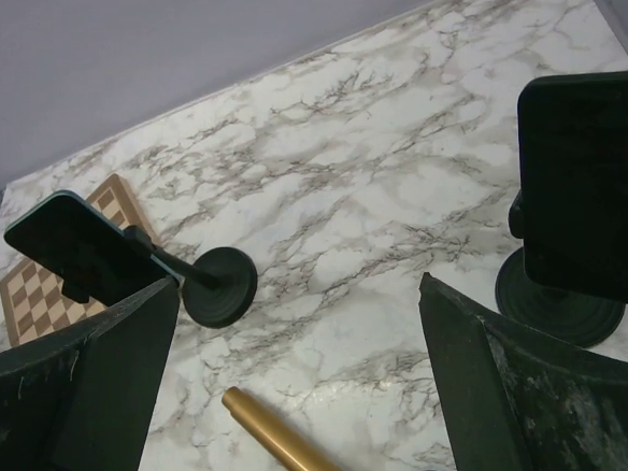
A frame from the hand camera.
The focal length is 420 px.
Operator: What's the distance from my viewpoint to the point at (351, 12)?
Robot: 646 millimeters
Operator: Report the depth value at the point at (5, 146).
Robot: 823 millimeters
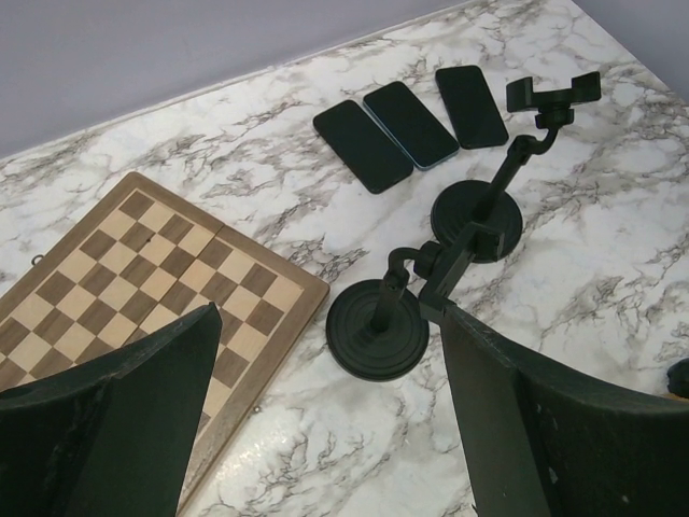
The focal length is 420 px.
Operator: What's the distance from my viewpoint to the point at (190, 233)?
Robot: 477 millimeters
Operator: Report the depth value at the point at (482, 340).
Robot: 107 millimeters
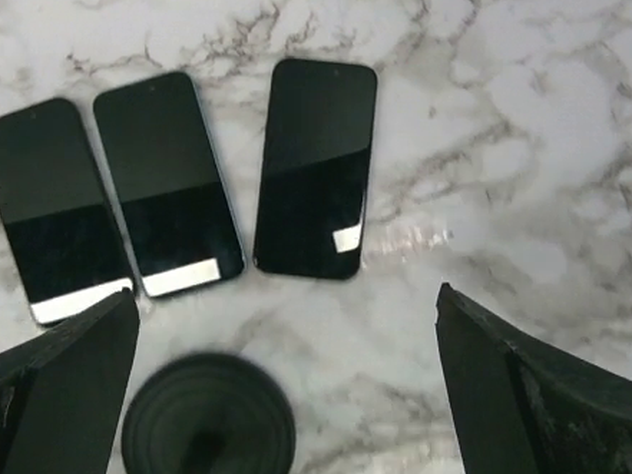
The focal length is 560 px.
Operator: What's the distance from my viewpoint to the point at (155, 22)?
Robot: 386 millimeters
Operator: Report the depth value at the point at (136, 288).
Robot: 372 millimeters
